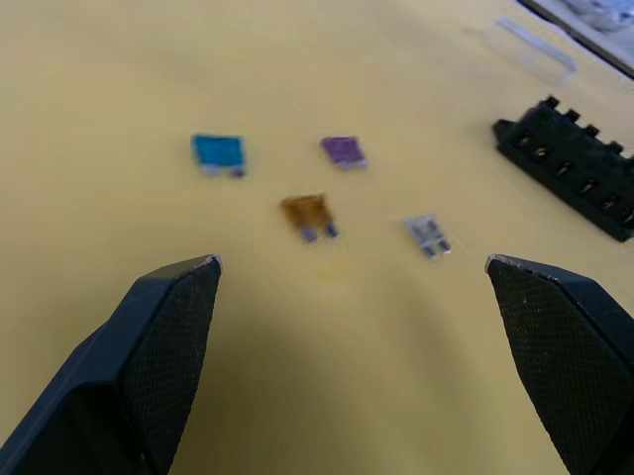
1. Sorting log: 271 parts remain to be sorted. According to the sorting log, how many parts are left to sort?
There are 271 parts left to sort.
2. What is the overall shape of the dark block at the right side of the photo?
Long and rectangular, with notched edges
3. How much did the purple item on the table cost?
The photo cannot show its price.
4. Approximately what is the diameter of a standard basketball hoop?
About 46 centimetres (18 inches)
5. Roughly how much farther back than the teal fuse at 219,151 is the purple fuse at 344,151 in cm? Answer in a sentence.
The depth offset of the purple fuse at 344,151 relative to the teal fuse at 219,151 is 3.3 centimeters.
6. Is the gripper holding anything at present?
No, there is nothing between the gripper's two fingers.
